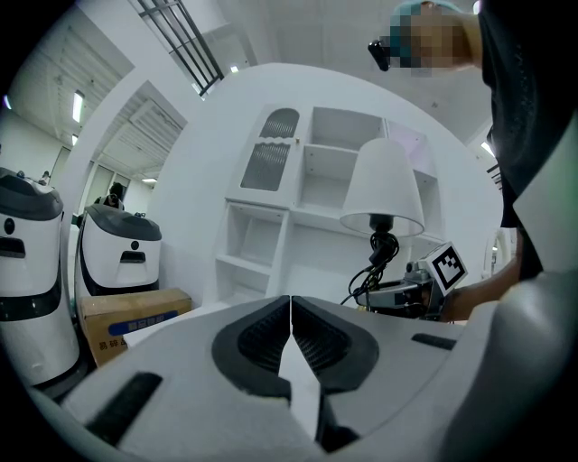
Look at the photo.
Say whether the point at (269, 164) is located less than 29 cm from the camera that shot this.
No.

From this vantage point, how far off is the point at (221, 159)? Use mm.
971 mm.

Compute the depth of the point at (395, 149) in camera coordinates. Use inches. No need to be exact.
8 in.

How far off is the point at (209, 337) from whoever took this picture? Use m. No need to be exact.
0.05 m.

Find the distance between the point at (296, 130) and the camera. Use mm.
573 mm.

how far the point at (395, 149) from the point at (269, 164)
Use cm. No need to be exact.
48 cm.

